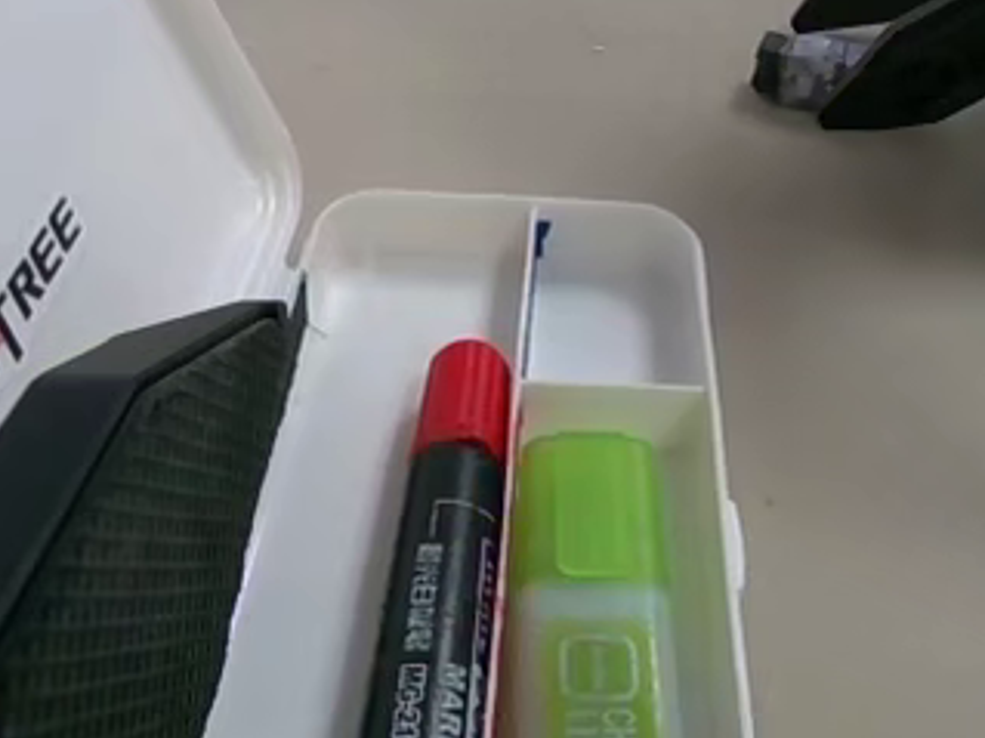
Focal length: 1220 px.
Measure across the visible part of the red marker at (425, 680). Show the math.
Real size ~ 1.8 cm
Edge pixels: (374, 671), (486, 692)
Apparent size = sqrt((486 - 374)**2 + (692 - 671)**2) = 114 px
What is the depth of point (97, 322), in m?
0.198
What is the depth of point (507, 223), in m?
0.274
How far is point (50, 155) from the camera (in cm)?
19.5
